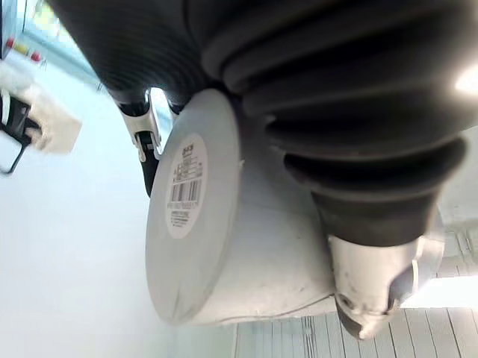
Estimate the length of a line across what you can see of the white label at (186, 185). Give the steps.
Physical size ≈ 4.0 cm
Edge pixels: (179, 238), (193, 133)
Size in pixels = sqrt((193 - 179)^2 + (238 - 133)^2) = 106 px
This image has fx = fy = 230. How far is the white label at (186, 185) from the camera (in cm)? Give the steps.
Depth = focal length * physical size / size in pixels = 230 * 4.0 / 106 = 8.7 cm
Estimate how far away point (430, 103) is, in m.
0.05
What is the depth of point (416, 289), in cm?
8.0
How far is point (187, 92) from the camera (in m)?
0.10
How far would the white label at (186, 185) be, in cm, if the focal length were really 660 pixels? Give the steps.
Depth = focal length * physical size / size in pixels = 660 * 4.0 / 106 = 24.9 cm
